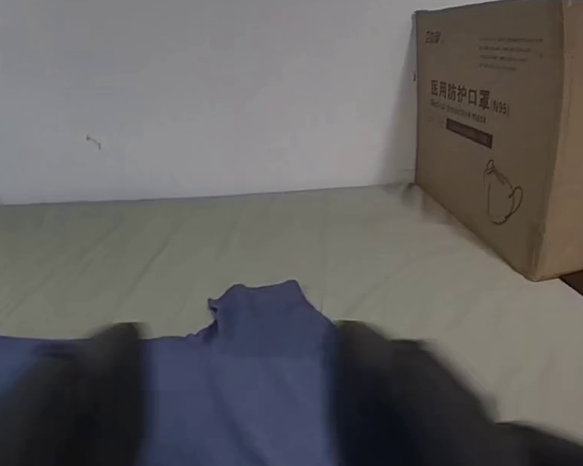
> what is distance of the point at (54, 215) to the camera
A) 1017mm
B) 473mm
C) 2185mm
A
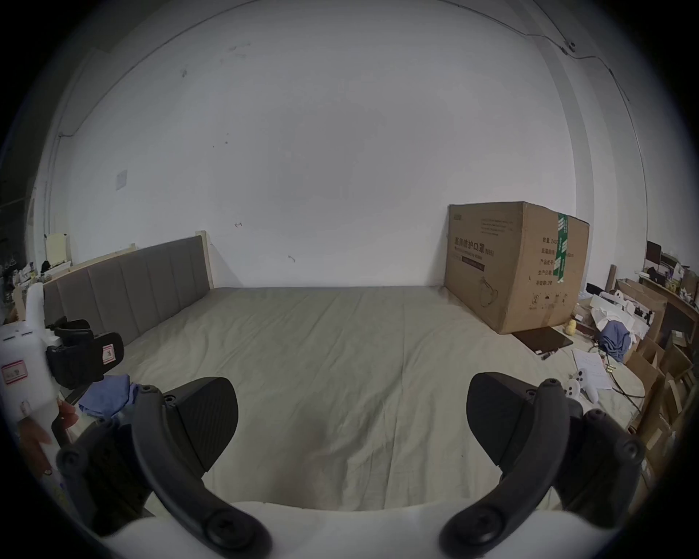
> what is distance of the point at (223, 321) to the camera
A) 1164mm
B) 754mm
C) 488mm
B
